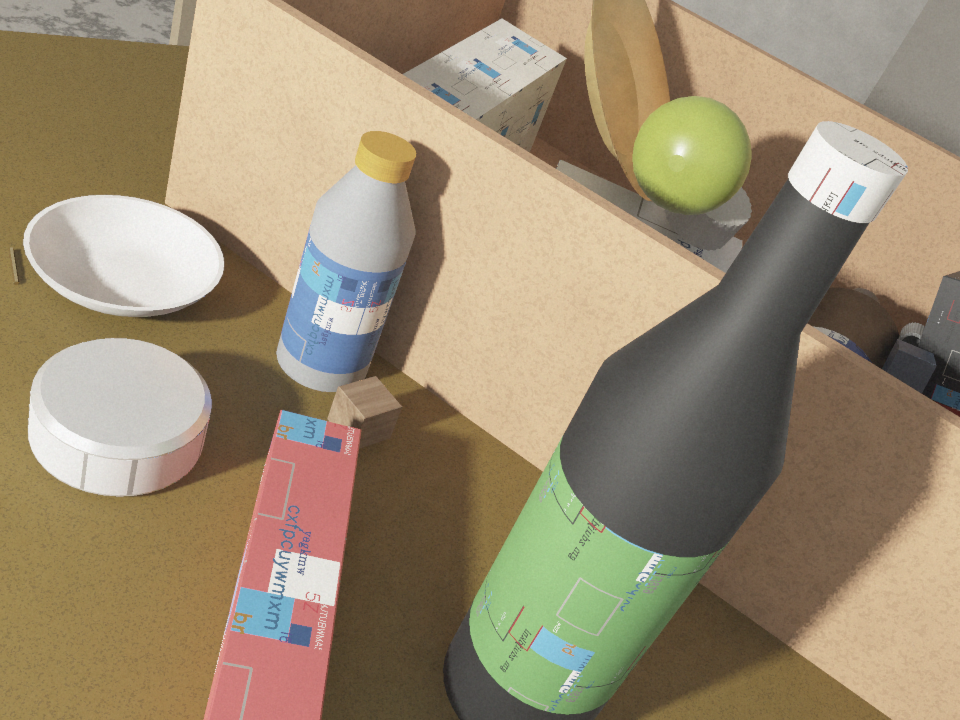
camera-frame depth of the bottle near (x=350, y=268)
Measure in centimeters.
That's 53.2 centimeters.
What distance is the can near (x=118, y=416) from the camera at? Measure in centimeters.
47.5 centimeters or so.
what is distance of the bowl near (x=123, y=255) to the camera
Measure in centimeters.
It's roughly 61.4 centimeters from the lens.
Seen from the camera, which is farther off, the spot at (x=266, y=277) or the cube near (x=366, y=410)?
I think the spot at (x=266, y=277).
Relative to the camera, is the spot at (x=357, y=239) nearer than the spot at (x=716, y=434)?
Nope.
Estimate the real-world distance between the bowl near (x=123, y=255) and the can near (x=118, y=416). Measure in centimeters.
It comes to 17.4 centimeters.
